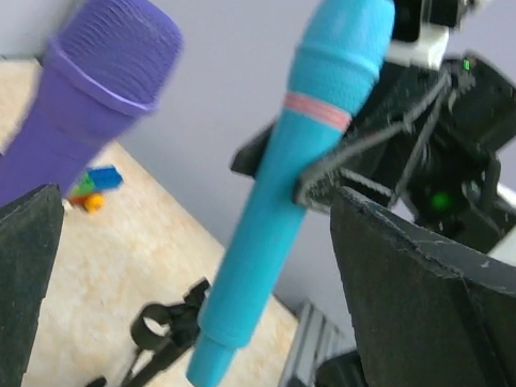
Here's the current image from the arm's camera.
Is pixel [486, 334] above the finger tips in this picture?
No
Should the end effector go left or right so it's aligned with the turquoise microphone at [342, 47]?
Right
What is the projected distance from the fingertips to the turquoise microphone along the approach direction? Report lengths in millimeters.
95 mm
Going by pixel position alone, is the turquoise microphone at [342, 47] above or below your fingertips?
Above
